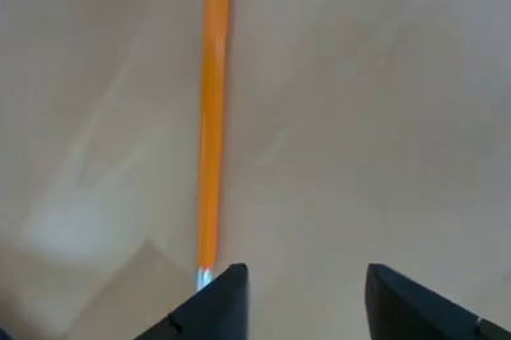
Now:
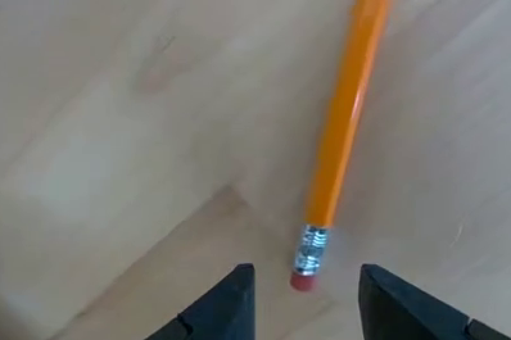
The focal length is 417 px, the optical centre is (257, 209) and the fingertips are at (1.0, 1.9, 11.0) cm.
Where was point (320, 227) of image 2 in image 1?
[207, 269]
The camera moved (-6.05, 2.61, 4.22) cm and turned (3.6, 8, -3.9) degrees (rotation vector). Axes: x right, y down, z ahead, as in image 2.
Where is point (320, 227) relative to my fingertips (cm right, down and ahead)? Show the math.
Match in image 1: (207, 269)
Lens distortion: small
Corrected for the turn = (207, 269) rotated by (-3.6, -8, 3.9) degrees = (141, 292)
Disparity in x = 141 − 320 = -179 px
Pixels from centre = 141 − 257 = -116 px
Depth = (focal length × move right − pixels from centre × move ahead) ÷ disparity = (417 × (-6.05) − (-116) × 4.22) ÷ (-179) = (-2522.85 − (-489.52)) ÷ (-179) = -2033.33 ÷ (-179) = 11.4 cm
Right of the camera = (x − centre x) × depth ÷ focal length = (320 − 257) × 11.4 ÷ 417 = 1.7 cm
Down from the camera = (y − centre y) × depth ÷ focal length = (227 − 209) × 11.4 ÷ 417 = 0.5 cm
Offset = (right, down, depth) − fingertips = (1.7, 0.5, 11.4) − (1.0, 1.9, 11.0) = (0.7, -1.4, 0.4) cm
Is that point where the fingertips would close? maybe
